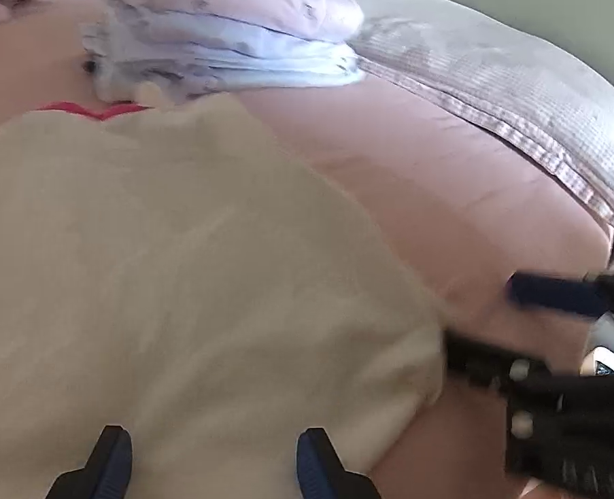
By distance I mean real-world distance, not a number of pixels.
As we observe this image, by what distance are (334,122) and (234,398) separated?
0.242 m

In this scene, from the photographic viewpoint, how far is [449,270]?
22.1 cm

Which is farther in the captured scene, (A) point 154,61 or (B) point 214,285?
(A) point 154,61

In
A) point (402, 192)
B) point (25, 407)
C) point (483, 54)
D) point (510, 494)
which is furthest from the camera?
point (483, 54)

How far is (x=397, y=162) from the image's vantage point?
0.294 m

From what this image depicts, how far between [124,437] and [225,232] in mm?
89

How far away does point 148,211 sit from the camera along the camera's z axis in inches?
6.47

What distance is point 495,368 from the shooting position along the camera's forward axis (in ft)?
0.498

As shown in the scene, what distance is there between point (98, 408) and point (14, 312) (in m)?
0.049

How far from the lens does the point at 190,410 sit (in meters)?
0.117

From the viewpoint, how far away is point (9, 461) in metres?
0.087

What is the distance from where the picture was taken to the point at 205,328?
13.6cm

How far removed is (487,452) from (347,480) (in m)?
0.094

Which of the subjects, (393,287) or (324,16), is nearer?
(393,287)

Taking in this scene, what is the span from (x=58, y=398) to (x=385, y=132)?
0.290m

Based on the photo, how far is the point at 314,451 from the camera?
9.9cm

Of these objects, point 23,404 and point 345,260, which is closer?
point 23,404

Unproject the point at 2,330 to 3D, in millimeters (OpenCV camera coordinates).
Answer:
(-103, 25, 113)

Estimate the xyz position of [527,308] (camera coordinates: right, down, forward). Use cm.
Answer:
(13.0, 2.8, 21.7)

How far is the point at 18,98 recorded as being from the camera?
11.85 inches

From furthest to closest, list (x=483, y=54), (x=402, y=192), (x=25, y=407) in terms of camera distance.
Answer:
1. (x=483, y=54)
2. (x=402, y=192)
3. (x=25, y=407)

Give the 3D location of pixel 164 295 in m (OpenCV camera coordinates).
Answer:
(-0.049, 0.015, 0.138)

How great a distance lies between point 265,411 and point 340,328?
0.141 feet
